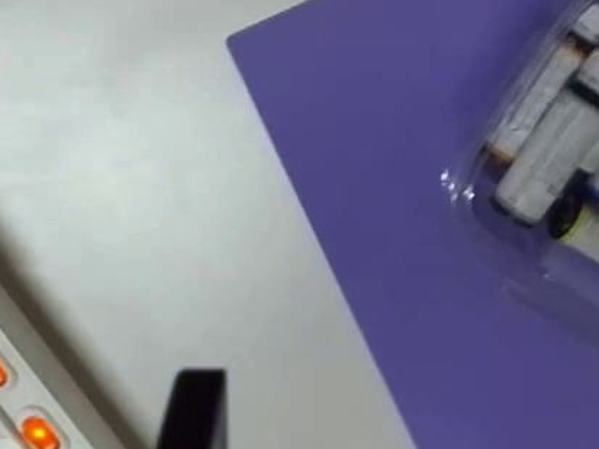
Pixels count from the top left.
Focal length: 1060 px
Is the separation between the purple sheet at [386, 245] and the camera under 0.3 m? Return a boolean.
false
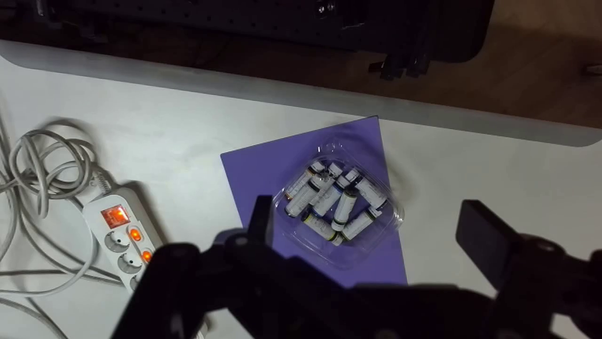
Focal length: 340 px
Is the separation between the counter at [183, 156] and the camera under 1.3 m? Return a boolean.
true
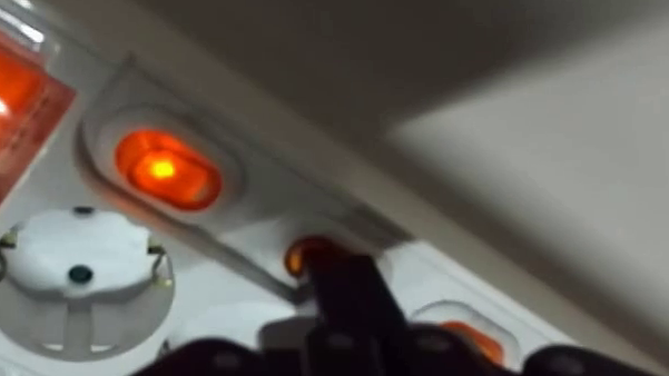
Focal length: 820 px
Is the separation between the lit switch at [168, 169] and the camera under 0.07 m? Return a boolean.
false
